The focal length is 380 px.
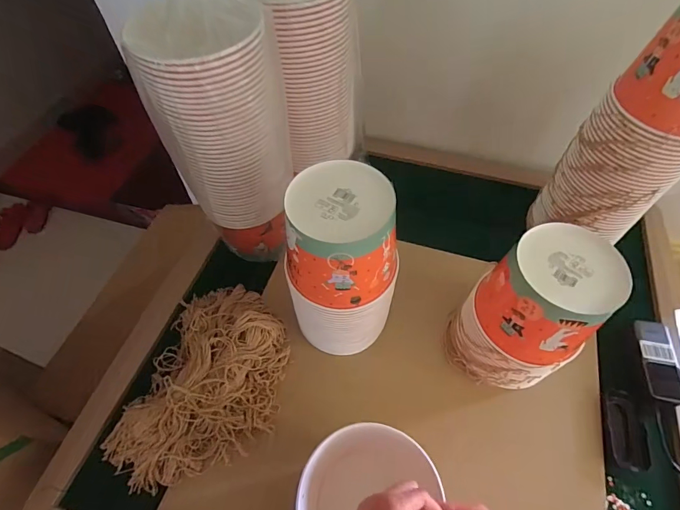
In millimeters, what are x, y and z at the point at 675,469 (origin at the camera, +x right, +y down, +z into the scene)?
(480, 306, 541)

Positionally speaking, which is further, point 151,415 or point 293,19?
point 151,415

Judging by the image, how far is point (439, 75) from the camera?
34.10 inches

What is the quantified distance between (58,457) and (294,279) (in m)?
0.440

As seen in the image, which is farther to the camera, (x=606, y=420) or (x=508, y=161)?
(x=508, y=161)

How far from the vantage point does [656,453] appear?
555mm

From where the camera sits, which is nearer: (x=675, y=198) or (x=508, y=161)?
(x=508, y=161)

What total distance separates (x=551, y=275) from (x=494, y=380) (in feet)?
0.730

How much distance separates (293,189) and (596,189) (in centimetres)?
51.6

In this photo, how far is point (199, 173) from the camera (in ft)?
1.784

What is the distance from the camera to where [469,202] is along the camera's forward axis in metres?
0.894

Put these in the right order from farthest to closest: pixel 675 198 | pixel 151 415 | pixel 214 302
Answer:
pixel 675 198 → pixel 214 302 → pixel 151 415

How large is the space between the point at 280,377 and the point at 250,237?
251mm

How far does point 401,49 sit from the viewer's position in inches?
33.56

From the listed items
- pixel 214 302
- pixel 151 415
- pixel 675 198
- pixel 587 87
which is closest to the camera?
pixel 151 415

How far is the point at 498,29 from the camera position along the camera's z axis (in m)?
0.811

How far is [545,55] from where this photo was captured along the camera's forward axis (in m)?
0.799

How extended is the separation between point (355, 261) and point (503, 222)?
1.884 feet

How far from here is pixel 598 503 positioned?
0.530 meters

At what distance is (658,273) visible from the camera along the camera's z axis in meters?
0.726

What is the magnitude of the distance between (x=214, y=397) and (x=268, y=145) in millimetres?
381

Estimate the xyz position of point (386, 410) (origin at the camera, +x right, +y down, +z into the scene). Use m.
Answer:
(0.103, 0.346, 0.844)

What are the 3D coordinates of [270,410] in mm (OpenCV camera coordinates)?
(-109, 241, 589)
